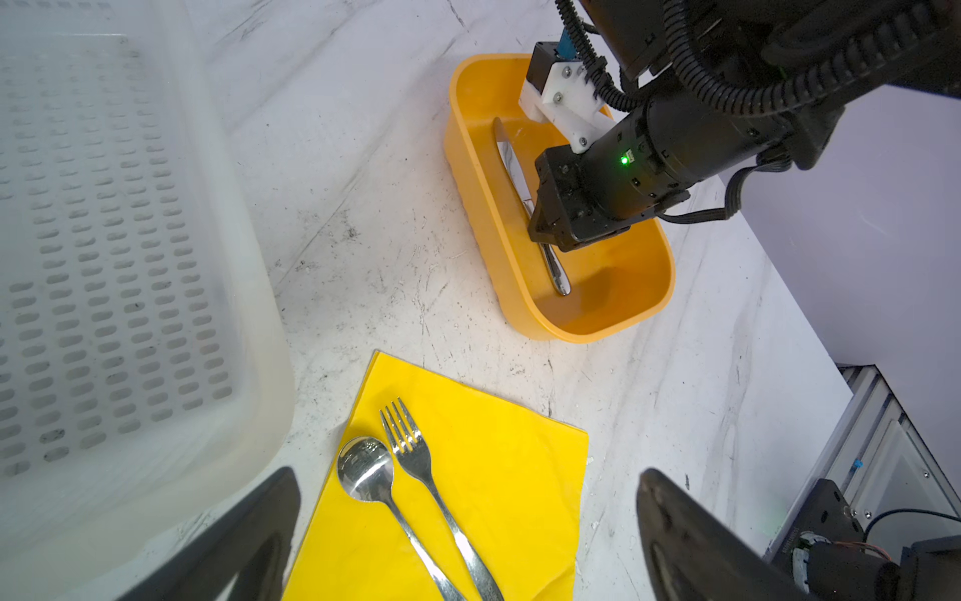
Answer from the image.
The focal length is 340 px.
Is the arm lined up on the fork, give or take 50 millimetres?
1) Yes 2) No
-> 2
What advance is still needed to bring the fingertips level with the yellow paper napkin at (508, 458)?
1) 63 millimetres 2) 256 millimetres 3) 32 millimetres 4) 127 millimetres
-> 4
In a straight line, how far is the spoon from the fingertips?
1) 307 millimetres 2) 152 millimetres 3) 623 millimetres 4) 1261 millimetres
-> 2
The gripper tips — how far from the silver knife?
1) 463 millimetres 2) 812 millimetres 3) 263 millimetres 4) 1426 millimetres
-> 3
The orange tub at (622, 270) vs. the white perforated basket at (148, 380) — which is nearer the gripper?
1) the orange tub 2) the white perforated basket
-> 2
Going 57 millimetres along the direction the fingers point: short of the fork still?
1) Yes 2) No
-> 1
